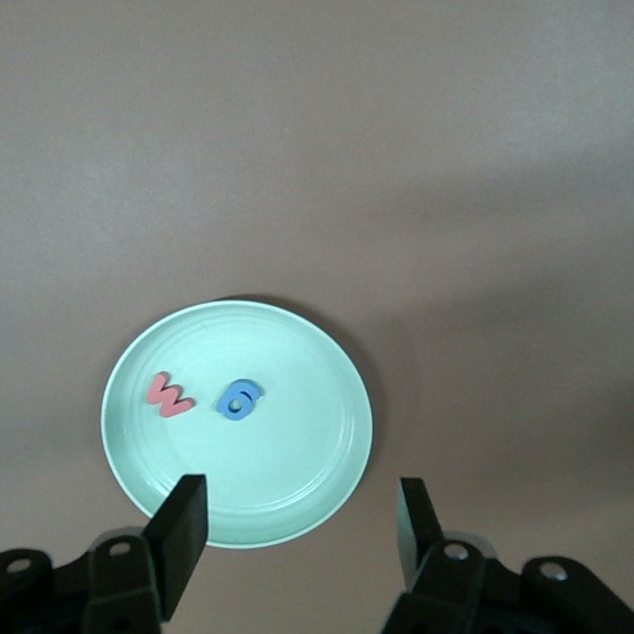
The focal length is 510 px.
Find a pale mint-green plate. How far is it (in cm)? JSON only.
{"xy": [281, 468], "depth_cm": 41.1}
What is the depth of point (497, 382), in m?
0.408
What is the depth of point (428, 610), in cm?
8.7
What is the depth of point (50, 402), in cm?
39.4
